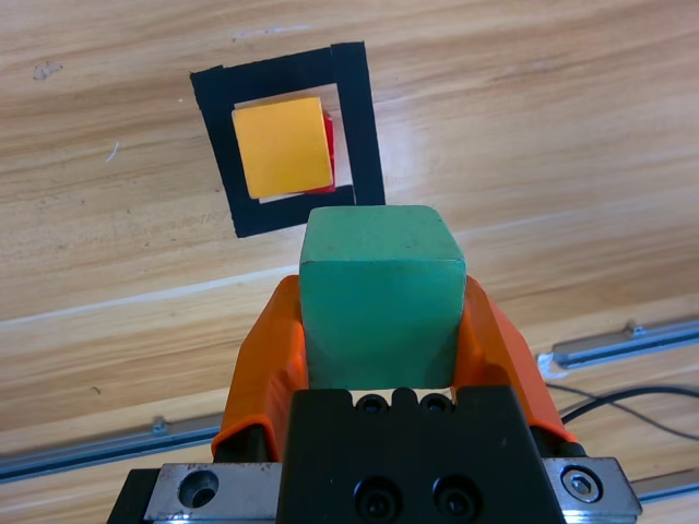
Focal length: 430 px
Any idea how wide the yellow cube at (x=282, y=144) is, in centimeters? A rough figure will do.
~4 cm
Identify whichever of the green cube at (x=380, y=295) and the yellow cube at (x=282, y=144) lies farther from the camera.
The yellow cube
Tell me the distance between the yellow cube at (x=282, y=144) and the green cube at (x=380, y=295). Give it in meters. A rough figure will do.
~0.11 m
